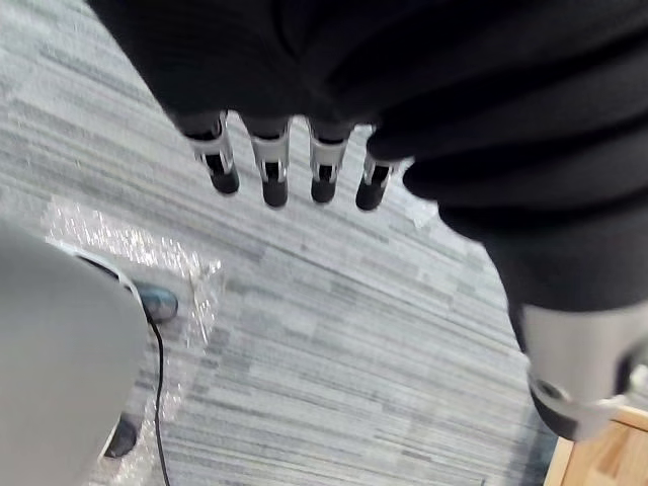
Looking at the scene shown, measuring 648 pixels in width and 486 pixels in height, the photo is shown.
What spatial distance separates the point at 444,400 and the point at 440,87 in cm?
81.4

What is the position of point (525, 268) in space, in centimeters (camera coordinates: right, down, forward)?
(5.7, 0.4, 8.8)

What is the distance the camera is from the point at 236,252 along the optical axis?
1.912 ft

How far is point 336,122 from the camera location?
0.082m

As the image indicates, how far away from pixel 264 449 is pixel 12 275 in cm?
59.5

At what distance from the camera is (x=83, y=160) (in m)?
0.511

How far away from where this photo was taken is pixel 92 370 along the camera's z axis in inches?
5.31

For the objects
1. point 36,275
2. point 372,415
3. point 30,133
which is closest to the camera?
point 36,275

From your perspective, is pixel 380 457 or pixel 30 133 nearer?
pixel 30 133

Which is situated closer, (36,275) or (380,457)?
(36,275)

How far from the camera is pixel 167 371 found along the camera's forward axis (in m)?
0.531

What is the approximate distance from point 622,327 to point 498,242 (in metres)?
0.055

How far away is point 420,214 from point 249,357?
500 mm

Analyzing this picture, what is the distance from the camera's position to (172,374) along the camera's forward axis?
0.534 m

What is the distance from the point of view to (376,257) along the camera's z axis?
68.7 cm

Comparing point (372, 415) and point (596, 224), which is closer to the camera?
point (596, 224)

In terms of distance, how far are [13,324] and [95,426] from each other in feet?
0.195

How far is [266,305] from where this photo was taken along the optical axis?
59.7cm

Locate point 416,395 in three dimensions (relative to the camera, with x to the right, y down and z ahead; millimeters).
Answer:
(198, 328, 707)

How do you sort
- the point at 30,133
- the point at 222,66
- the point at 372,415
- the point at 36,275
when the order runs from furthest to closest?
the point at 372,415
the point at 30,133
the point at 36,275
the point at 222,66

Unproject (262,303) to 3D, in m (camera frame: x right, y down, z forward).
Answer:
(-0.135, 0.097, 0.595)

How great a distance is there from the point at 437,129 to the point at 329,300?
1.939 feet

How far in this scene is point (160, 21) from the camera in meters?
0.051
